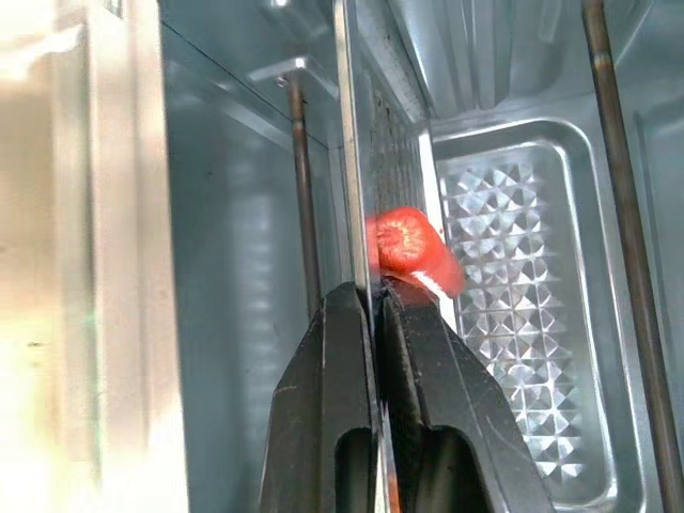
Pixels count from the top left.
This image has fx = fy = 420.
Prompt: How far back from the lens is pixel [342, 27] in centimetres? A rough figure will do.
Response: Around 9 cm.

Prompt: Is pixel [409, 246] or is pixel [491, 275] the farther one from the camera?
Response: Pixel [491, 275].

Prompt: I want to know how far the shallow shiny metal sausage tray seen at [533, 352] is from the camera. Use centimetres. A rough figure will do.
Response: Around 27 cm.

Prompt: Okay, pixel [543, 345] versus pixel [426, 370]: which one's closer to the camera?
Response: Pixel [426, 370].

